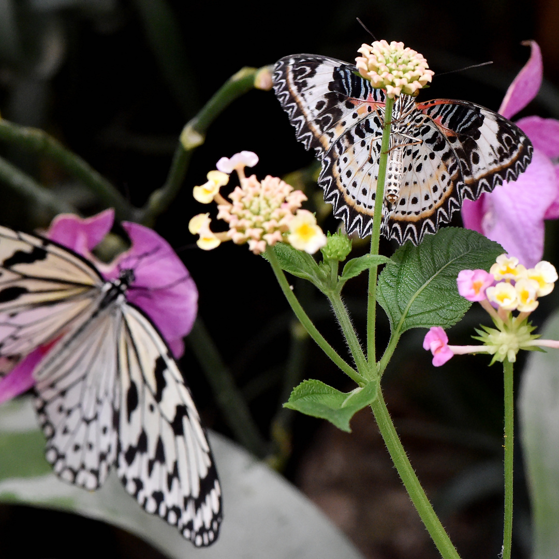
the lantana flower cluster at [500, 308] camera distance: 25.5 cm
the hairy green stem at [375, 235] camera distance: 25.5 cm
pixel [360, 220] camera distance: 27.2 cm
